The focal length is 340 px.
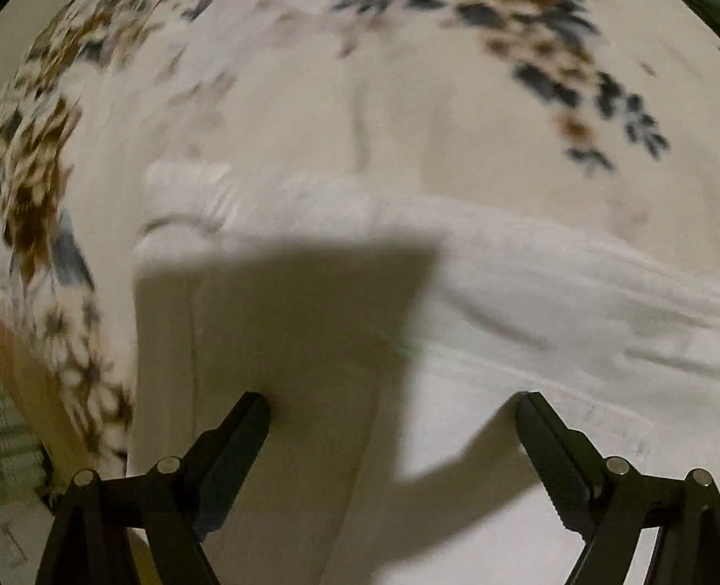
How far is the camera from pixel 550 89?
94mm

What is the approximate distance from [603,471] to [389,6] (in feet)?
0.590

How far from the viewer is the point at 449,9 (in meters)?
0.104

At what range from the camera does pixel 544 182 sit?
0.296 ft

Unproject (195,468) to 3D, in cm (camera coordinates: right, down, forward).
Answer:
(-4.2, 4.3, 7.0)

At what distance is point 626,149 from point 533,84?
0.138 ft

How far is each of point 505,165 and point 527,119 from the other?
0.022m

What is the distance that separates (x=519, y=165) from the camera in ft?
0.301

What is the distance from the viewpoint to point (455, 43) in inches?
3.96

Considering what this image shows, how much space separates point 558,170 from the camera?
0.090 m

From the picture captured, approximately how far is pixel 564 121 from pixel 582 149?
0.039 feet

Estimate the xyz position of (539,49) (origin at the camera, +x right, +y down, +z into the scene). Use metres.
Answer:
(0.069, -0.098, 0.096)

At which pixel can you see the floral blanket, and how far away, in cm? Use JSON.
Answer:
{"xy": [443, 90], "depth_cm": 9.8}

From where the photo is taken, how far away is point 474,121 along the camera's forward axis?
95 millimetres

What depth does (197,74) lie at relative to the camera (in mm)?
124

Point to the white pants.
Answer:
(498,311)
